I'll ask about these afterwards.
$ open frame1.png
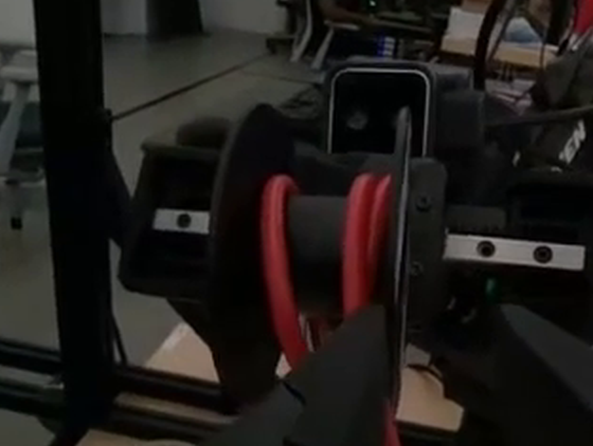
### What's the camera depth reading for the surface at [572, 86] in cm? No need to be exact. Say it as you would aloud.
Forty-three centimetres.

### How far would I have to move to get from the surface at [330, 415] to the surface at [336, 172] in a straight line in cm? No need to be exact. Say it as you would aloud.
Twelve centimetres.

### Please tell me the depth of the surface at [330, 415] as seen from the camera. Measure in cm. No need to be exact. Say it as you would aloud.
Seven centimetres.

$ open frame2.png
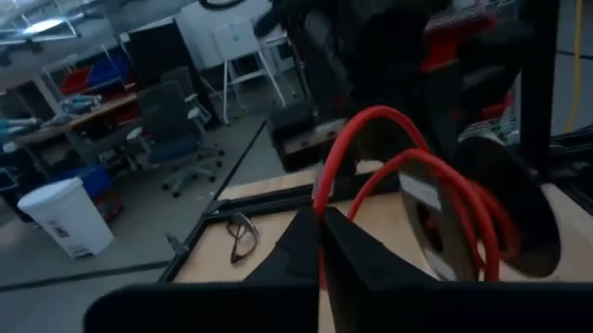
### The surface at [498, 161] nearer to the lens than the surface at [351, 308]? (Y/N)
N.

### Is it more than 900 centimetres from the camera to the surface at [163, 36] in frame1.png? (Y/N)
N.

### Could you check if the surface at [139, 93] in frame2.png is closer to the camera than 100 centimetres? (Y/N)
N.

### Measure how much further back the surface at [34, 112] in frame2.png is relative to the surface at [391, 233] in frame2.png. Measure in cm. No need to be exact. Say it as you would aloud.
Four hundred twenty-nine centimetres.

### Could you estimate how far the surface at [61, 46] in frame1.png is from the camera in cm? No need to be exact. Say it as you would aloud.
Forty-six centimetres.

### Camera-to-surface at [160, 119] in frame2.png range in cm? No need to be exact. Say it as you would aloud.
Three hundred eleven centimetres.

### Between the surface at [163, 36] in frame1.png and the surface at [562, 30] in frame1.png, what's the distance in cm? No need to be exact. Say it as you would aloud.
Five hundred sixty-four centimetres.

